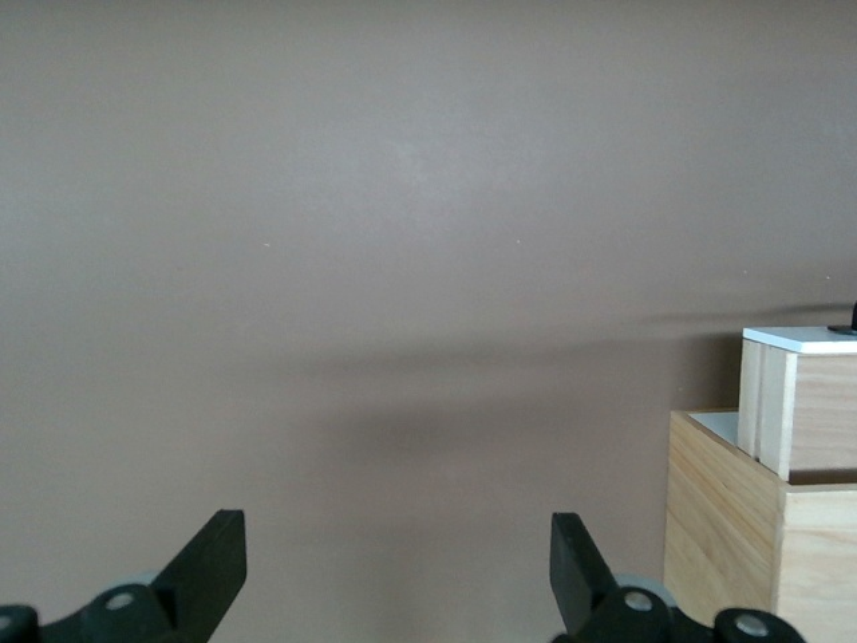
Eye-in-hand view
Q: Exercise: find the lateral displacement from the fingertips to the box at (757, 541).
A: 11.5 in right, more or less.
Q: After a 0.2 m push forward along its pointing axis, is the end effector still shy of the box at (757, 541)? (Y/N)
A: Y
